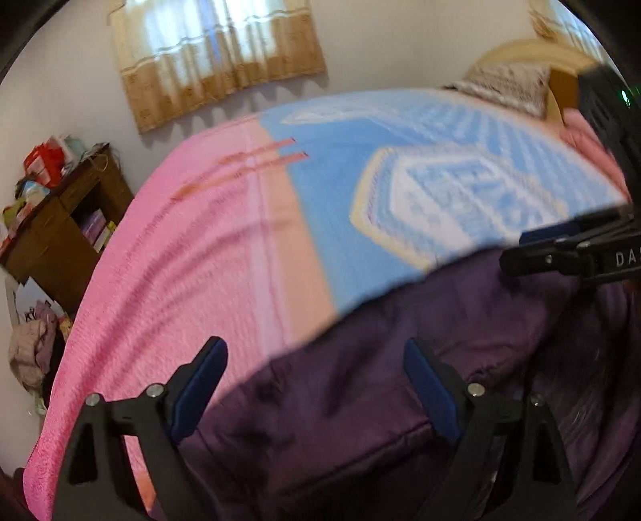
Operator: depth of the pink spread at (180, 281)
Measure in cm. A rough figure will do. Tell me briefly.
Robot: 24 cm from the camera.
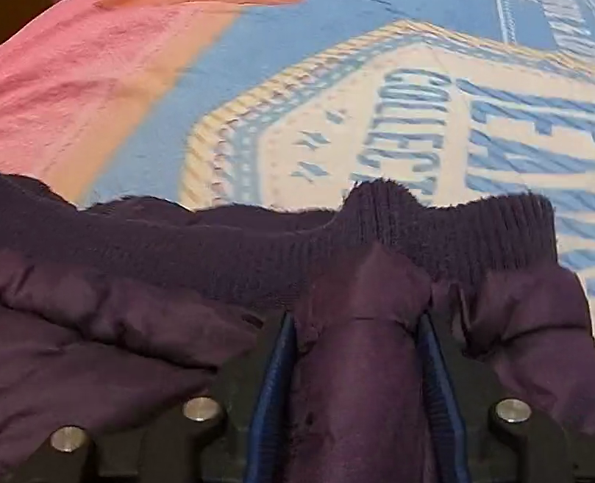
Operator: depth of the point at (436, 236)
Measure in cm. A rough figure will do. Tell me briefly.
Robot: 14 cm from the camera.
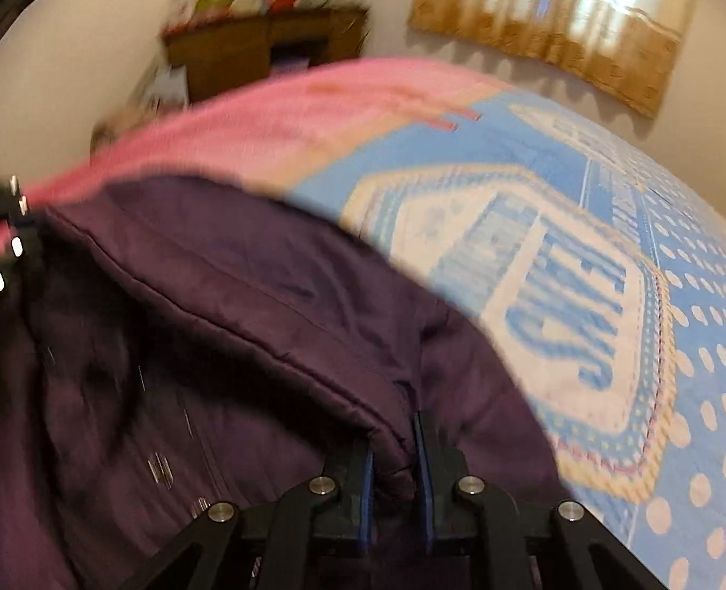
Operator: depth of the point at (619, 214)
Measure in cm. A rough figure will do. Tell me briefly.
Robot: 34 cm from the camera.
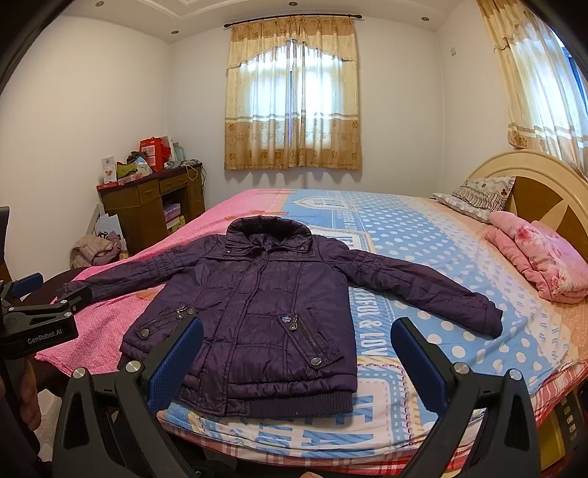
Operator: depth of the point at (319, 141)
Measure in cm. A rough figure will do. Tell me briefly.
Robot: 204 cm from the camera.
